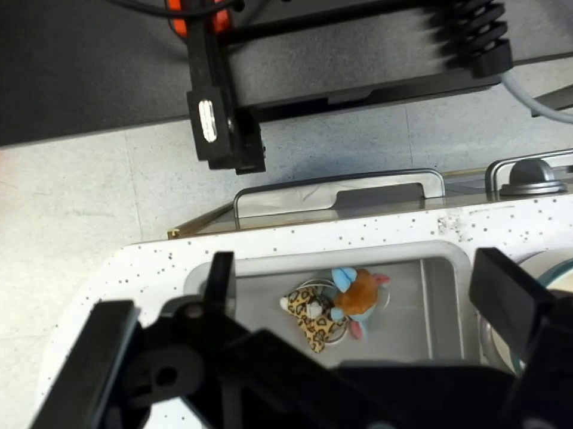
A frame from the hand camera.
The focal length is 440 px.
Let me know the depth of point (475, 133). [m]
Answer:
The camera is 0.935 m from point (475, 133).
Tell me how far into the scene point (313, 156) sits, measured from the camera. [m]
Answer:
Point (313, 156) sits about 0.972 m away.
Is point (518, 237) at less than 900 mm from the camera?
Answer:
yes
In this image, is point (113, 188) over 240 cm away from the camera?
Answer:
no
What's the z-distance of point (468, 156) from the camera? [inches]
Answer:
Point (468, 156) sits about 37.1 in away.
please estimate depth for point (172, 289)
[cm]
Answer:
41.9 cm.
